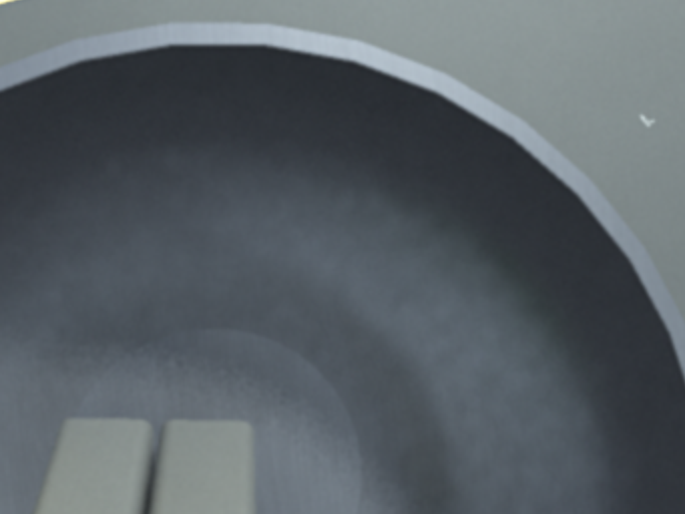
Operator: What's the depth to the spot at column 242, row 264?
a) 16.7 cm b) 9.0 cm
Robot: a) 16.7 cm
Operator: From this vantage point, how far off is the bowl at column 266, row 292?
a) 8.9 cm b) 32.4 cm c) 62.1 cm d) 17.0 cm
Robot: d) 17.0 cm
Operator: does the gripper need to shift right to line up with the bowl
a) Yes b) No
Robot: a) Yes
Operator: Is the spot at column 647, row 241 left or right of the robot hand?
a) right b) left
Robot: a) right
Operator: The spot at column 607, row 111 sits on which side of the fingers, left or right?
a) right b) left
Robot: a) right
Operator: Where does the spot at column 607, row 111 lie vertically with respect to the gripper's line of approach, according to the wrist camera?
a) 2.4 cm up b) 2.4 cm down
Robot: a) 2.4 cm up
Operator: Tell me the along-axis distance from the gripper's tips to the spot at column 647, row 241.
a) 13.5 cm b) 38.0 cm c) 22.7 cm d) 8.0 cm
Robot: d) 8.0 cm
